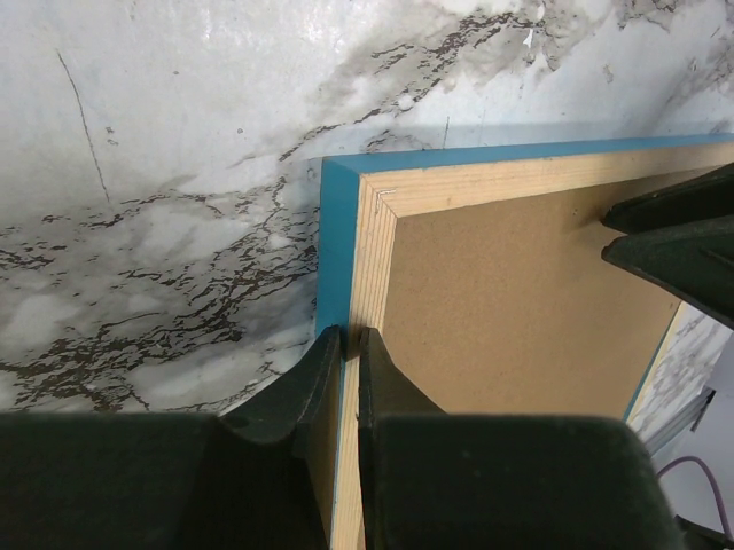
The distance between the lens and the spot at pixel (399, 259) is 15 centimeters.
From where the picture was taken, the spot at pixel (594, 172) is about 19 centimeters away.
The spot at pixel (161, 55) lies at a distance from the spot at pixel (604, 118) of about 20 centimeters.
